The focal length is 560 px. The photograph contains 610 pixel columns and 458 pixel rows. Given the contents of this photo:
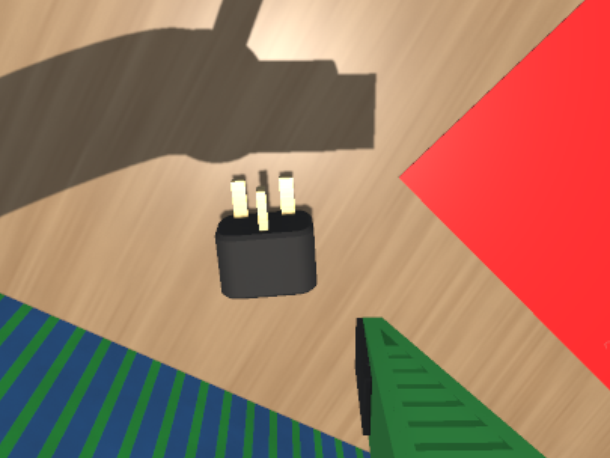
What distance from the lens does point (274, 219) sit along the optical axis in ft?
0.844

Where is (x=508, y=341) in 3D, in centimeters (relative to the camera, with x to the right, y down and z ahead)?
(11.1, 6.1, 30.2)

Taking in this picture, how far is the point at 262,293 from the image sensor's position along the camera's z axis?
0.816ft

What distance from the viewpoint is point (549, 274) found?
0.944ft

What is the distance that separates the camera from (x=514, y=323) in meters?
0.298

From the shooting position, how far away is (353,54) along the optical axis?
0.803 ft

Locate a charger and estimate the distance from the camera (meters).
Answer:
[265, 246], 0.241 meters

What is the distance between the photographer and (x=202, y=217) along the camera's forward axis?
10.59 inches

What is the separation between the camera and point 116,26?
236mm

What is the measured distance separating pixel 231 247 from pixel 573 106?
0.565 feet

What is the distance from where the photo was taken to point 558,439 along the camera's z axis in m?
0.328

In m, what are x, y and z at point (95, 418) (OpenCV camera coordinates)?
(-0.167, 0.150, 0.457)
